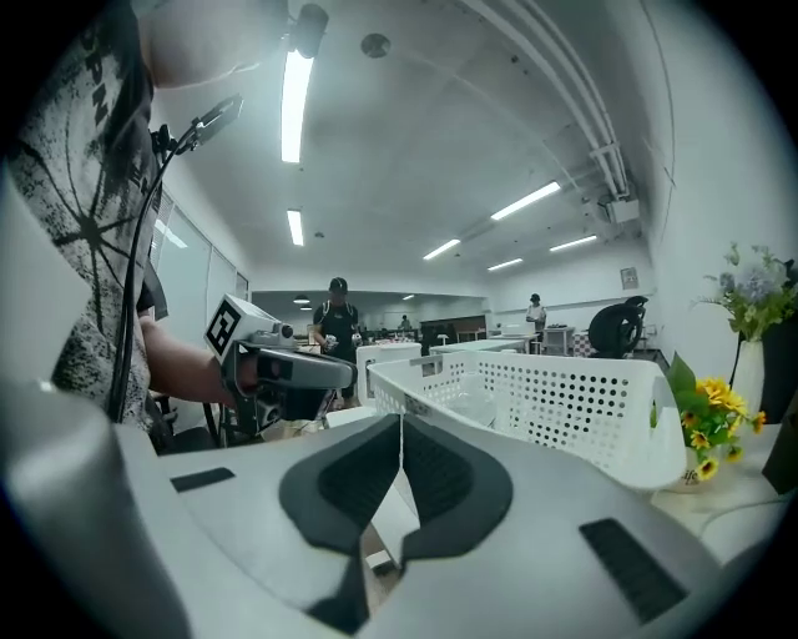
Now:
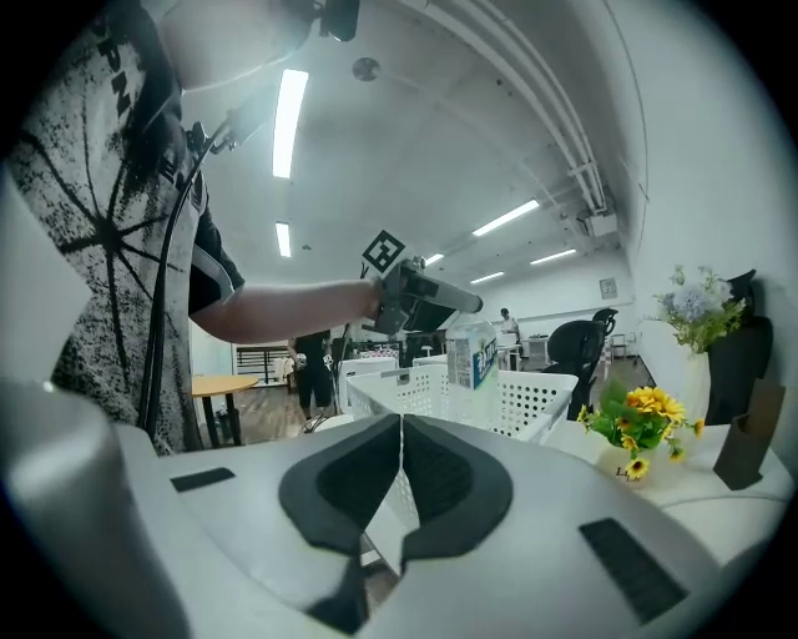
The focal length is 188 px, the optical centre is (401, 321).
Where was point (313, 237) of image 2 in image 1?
[325, 225]
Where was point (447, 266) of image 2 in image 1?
[463, 252]
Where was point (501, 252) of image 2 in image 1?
[520, 238]
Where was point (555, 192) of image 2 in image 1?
[576, 175]
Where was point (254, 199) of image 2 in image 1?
[265, 187]
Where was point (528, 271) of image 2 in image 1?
[547, 258]
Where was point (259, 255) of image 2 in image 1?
[272, 243]
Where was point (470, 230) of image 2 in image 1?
[488, 214]
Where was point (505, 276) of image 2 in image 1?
[523, 263]
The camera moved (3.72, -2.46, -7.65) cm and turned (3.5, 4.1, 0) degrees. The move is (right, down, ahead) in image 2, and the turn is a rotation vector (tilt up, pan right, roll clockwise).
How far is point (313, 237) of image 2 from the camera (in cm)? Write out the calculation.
In image 1: (325, 225)
Lens distortion: too large to triangulate
Depth: about 425.6 cm
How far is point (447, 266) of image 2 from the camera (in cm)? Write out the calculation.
In image 1: (463, 252)
Lens distortion: small
Corrected for the turn = (463, 252) rotated by (-3.5, -4.1, 0) degrees = (447, 266)
Shift in x = 447 - 447 = 0 px, too small to triangulate
Depth: about 593.1 cm
